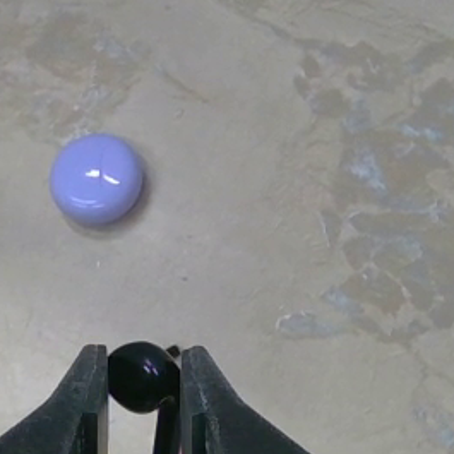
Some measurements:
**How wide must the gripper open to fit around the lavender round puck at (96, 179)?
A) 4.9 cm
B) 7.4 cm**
A

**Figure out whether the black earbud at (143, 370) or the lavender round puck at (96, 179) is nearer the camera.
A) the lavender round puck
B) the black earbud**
B

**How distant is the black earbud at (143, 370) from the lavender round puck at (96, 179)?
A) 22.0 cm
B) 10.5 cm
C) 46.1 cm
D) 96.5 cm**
A

